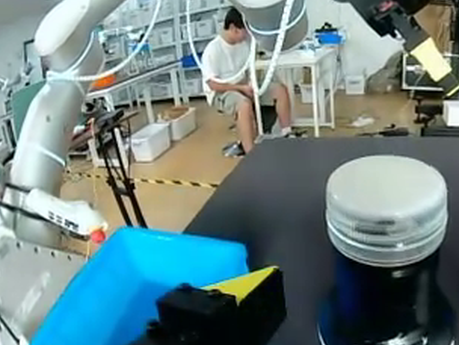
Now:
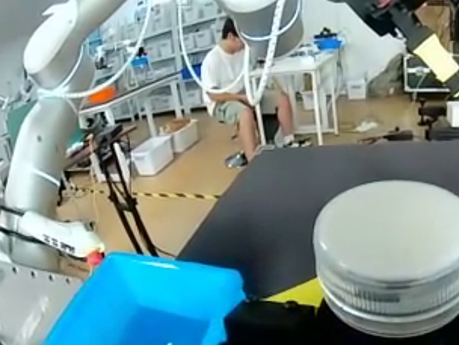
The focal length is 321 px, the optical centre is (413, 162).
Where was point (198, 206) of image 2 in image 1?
[194, 194]
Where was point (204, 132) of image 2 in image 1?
[202, 121]
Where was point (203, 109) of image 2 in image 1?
[201, 98]
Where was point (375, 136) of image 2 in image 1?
[371, 132]
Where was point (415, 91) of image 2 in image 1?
[413, 89]
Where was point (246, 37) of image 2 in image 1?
[255, 30]
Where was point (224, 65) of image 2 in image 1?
[225, 56]
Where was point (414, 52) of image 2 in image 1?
[411, 52]
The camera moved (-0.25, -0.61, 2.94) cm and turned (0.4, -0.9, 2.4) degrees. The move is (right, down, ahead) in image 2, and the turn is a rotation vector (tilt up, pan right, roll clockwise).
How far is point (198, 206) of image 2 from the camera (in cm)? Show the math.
Same point in image 1: (194, 194)
Lens distortion: too large to triangulate
Depth by eye: about 174.8 cm
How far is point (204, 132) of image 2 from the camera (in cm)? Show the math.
Same point in image 1: (202, 121)
Lens distortion: too large to triangulate
Depth by eye: about 299.6 cm
